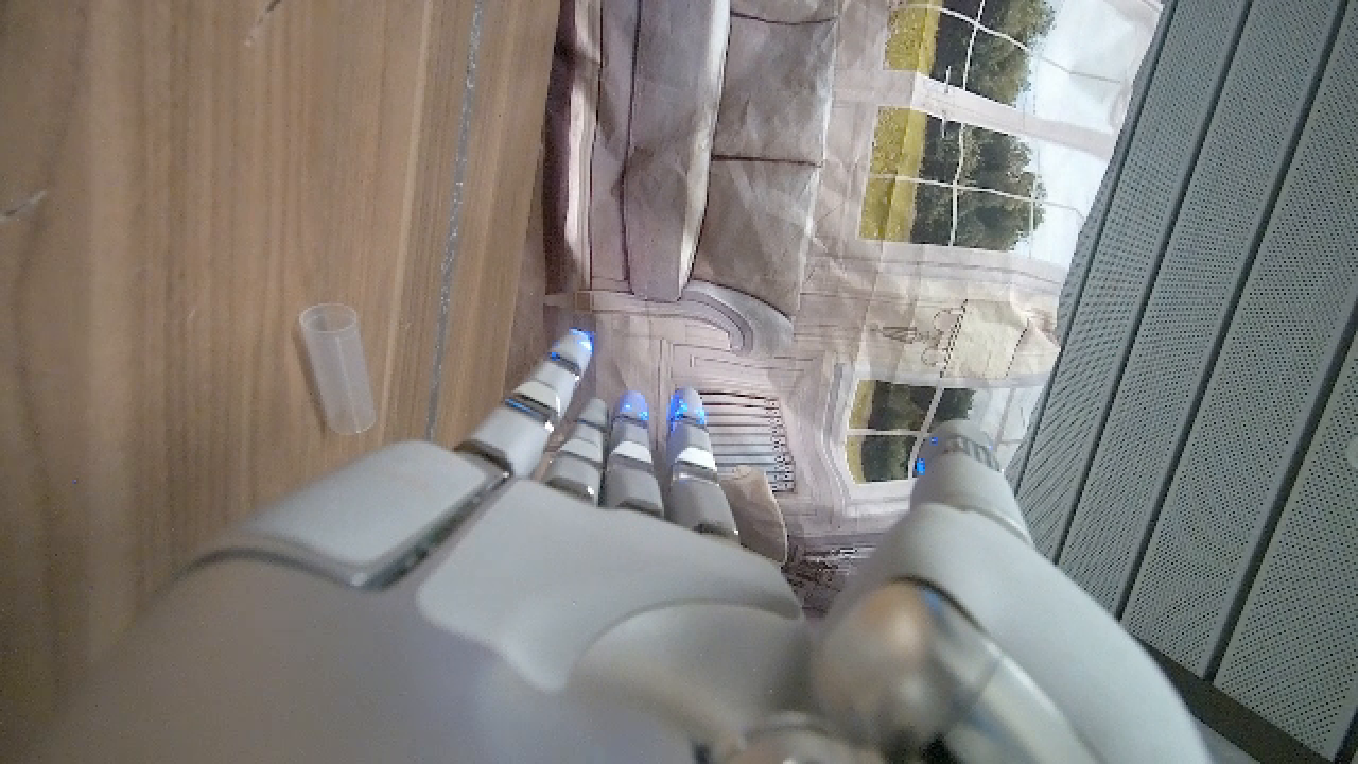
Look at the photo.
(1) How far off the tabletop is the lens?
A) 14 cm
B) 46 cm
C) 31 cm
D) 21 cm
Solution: A
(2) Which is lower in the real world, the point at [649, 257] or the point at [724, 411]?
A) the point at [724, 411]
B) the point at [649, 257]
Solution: B
